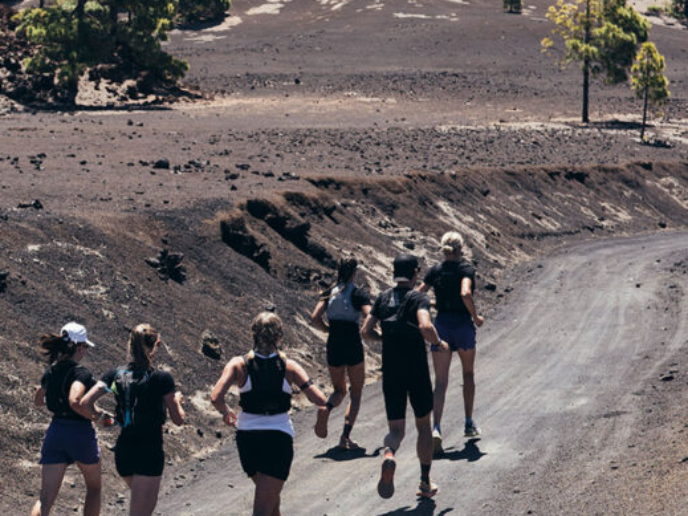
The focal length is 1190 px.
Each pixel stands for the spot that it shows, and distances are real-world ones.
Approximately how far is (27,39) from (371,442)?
45558 mm

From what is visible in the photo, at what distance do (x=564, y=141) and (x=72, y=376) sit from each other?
4683 cm

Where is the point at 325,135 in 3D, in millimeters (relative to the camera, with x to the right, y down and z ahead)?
(-713, -4645, 45164)

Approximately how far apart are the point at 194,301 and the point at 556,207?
23201 mm

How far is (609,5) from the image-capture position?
6492 centimetres

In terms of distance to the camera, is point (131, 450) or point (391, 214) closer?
point (131, 450)

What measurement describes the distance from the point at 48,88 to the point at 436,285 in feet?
135

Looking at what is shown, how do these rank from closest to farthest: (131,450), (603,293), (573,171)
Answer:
(131,450), (603,293), (573,171)

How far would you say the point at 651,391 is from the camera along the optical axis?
766 inches

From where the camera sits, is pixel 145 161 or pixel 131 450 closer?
pixel 131 450

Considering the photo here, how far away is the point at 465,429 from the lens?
16061 mm

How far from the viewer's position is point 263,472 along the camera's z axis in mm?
10393

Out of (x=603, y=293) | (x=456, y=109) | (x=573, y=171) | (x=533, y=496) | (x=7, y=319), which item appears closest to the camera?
(x=533, y=496)

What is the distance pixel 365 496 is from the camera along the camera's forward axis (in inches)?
534

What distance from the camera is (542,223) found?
39.9 metres

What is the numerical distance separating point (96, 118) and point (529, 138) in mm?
19767

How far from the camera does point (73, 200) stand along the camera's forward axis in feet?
81.8

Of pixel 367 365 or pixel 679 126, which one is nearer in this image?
pixel 367 365

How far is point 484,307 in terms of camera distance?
93.2ft

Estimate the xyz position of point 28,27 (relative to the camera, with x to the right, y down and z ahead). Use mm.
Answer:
(-14722, -10794, 53974)

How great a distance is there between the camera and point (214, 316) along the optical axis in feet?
68.9

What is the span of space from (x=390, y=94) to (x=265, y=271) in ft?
154

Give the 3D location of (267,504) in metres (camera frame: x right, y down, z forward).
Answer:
(-0.68, 2.17, 10.52)
